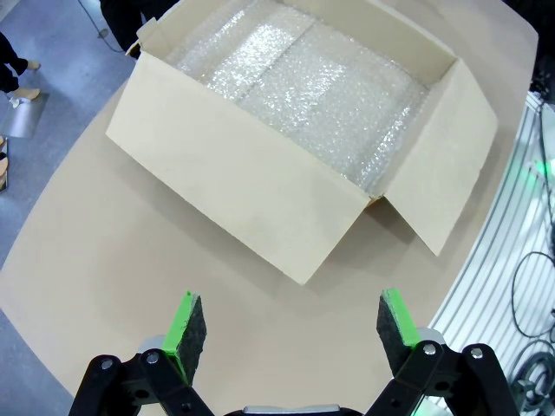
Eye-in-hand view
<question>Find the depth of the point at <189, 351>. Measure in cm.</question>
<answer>11.0 cm</answer>
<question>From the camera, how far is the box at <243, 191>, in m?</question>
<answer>0.348 m</answer>
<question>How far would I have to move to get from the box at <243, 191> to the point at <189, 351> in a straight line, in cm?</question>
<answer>25.1 cm</answer>
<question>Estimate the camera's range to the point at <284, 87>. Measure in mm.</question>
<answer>434 mm</answer>
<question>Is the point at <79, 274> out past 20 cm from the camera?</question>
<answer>yes</answer>
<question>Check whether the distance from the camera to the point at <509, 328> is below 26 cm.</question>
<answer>no</answer>
